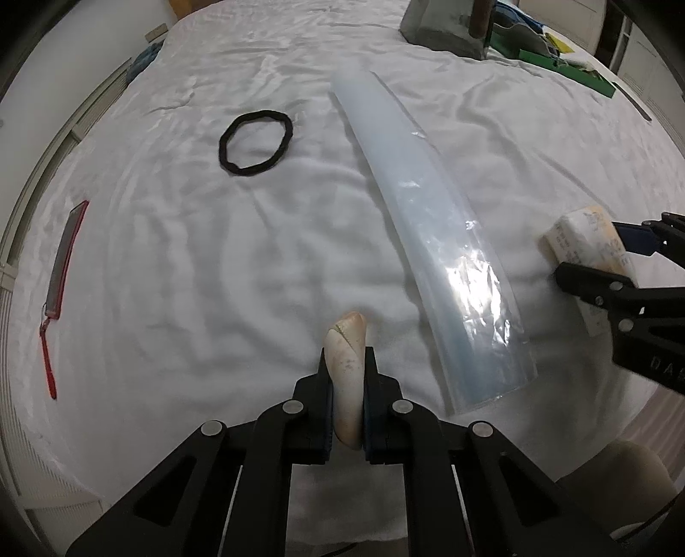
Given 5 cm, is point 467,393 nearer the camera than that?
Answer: Nope
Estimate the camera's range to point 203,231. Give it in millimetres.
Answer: 159 mm
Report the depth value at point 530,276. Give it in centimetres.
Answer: 12.6 cm
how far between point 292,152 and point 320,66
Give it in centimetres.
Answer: 15.6 cm
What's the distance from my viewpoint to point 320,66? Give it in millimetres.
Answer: 215 mm
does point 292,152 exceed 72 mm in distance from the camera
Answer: Yep
